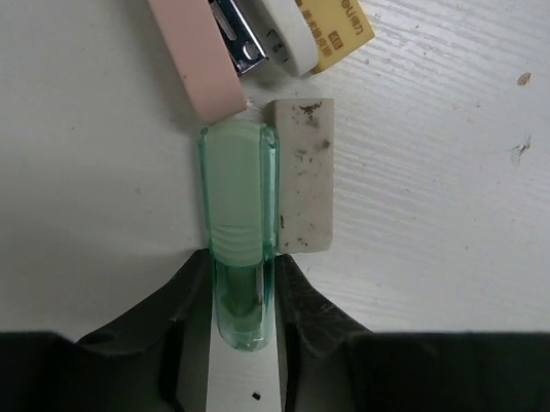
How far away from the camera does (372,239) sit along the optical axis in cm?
16.0

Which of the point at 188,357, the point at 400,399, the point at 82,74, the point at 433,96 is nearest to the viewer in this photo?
the point at 400,399

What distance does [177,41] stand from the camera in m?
0.113

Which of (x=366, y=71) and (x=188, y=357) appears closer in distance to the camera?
(x=188, y=357)

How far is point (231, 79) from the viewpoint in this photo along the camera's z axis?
118mm

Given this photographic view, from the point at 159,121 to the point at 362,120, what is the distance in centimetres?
7.3

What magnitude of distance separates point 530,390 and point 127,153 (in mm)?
132

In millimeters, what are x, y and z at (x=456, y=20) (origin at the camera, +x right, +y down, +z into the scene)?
(66, -67, 148)

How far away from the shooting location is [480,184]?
0.163 meters

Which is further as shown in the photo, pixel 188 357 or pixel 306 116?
pixel 306 116

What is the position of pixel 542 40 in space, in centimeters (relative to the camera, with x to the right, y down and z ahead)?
(10.1, -6.2, 15.5)

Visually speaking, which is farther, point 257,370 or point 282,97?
point 257,370

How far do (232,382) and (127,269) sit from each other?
0.210 ft

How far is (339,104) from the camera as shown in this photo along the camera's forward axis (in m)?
0.147

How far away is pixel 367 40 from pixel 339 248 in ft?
0.246

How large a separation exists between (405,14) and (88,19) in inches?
4.24

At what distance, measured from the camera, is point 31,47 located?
126 millimetres

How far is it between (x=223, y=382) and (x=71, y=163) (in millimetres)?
103

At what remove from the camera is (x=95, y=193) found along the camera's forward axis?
0.454ft

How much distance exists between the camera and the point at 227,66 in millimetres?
116

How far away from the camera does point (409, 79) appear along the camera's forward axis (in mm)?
149

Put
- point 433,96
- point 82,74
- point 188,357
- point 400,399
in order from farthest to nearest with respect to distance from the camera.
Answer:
point 433,96 → point 82,74 → point 188,357 → point 400,399

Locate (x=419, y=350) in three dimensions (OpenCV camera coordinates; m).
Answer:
(0.012, 0.012, 0.033)
